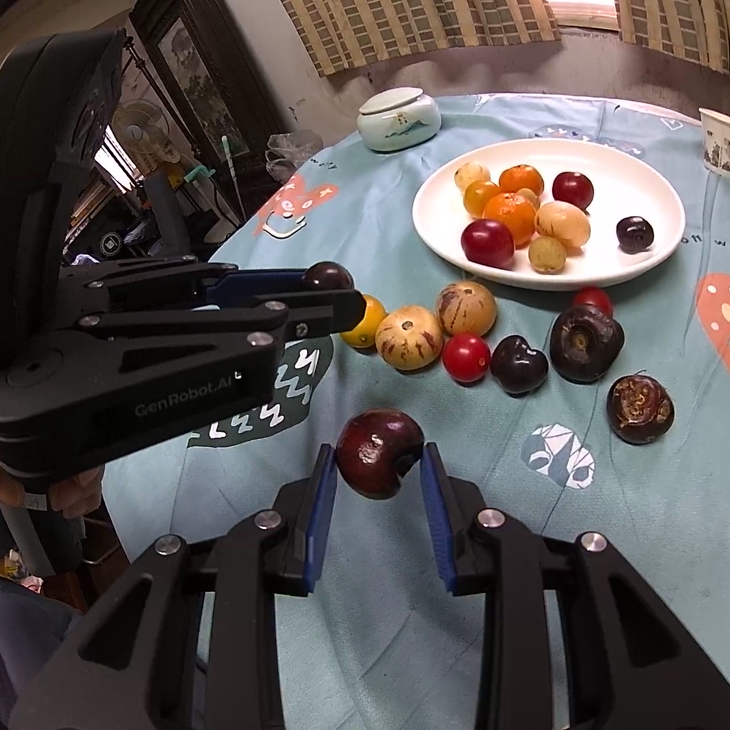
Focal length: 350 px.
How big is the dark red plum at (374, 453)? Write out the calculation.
Real span ≈ 3.5 cm
Opposite edges: (352, 489), (401, 411)
Span in the image = √((401 − 352)² + (489 − 411)²) = 92 px
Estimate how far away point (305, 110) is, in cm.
122.8
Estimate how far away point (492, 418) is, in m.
0.199
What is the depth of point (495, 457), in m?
0.185
